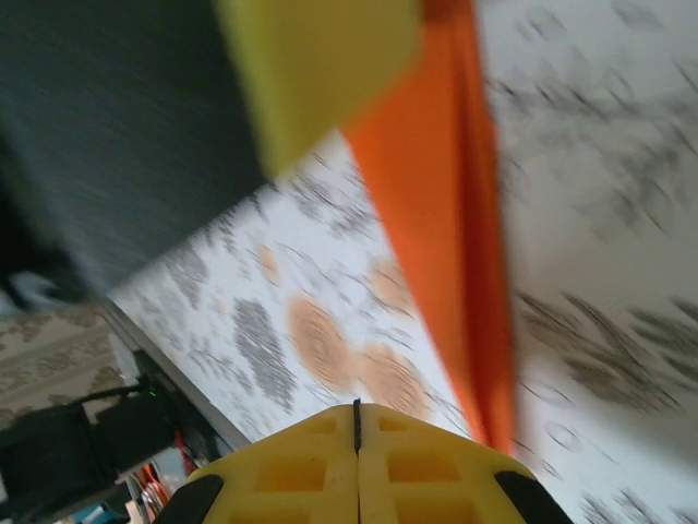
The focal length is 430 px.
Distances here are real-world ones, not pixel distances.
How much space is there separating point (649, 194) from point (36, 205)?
0.330 ft

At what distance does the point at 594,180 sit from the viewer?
0.249 feet

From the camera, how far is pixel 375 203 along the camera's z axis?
0.117m

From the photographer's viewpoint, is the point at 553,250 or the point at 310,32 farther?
the point at 553,250

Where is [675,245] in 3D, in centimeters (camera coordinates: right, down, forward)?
(5.3, -0.3, 7.0)

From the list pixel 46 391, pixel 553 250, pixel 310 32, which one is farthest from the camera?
pixel 46 391

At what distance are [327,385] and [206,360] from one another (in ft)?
0.512

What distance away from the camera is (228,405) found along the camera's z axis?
0.294 m

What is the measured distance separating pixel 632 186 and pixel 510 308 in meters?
0.037

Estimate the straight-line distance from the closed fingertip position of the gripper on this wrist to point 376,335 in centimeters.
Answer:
4.8

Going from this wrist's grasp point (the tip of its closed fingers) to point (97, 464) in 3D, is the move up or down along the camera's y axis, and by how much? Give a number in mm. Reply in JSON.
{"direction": "down", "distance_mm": 138}

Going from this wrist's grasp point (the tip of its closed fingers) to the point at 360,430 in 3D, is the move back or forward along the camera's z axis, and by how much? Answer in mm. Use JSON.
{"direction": "back", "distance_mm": 18}

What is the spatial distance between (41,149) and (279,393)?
184 mm

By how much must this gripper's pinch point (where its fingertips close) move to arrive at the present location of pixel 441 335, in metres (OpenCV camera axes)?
(0.023, -0.016, 0.021)

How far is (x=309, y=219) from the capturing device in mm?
148

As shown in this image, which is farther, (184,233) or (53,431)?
(53,431)

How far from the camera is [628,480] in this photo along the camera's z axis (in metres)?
0.089

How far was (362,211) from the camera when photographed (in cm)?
12.6

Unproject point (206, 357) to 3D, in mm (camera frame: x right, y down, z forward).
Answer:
(-102, 67, 297)

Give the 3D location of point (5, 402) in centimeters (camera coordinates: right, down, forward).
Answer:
(-49.3, 20.0, 60.0)

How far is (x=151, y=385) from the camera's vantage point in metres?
0.432

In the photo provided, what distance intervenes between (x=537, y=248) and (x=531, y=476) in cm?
4.5

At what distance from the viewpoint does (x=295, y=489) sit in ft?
0.219

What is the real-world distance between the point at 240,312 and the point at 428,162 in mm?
153

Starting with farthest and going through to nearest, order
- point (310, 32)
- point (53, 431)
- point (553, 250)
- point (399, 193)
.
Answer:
point (53, 431) > point (399, 193) > point (553, 250) > point (310, 32)

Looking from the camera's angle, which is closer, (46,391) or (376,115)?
(376,115)

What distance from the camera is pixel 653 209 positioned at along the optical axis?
2.77 inches
